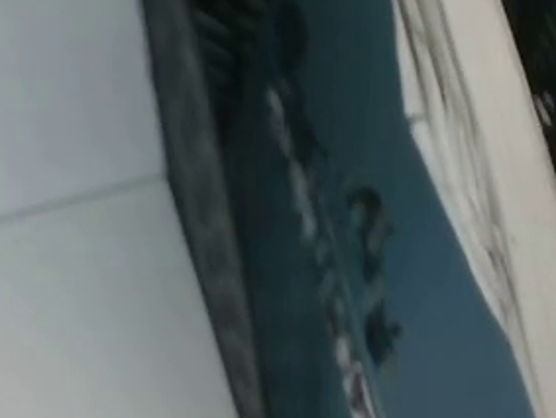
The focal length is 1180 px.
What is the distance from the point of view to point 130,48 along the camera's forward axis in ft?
1.585

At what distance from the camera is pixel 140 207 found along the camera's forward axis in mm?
588

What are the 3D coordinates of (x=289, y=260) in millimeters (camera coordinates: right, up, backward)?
(4, -19, -437)

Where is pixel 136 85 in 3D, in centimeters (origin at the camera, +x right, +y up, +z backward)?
(-6.0, 5.3, -51.0)

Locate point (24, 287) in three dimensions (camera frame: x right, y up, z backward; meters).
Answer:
(-0.117, -0.036, -0.567)

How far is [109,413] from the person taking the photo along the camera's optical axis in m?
0.545

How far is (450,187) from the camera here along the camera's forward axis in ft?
1.030

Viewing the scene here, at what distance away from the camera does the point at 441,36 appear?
1.035 feet

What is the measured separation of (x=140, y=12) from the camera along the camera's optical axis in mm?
463

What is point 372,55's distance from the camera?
0.343 metres

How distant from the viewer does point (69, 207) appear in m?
0.586

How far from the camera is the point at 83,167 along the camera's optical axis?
1.841 feet
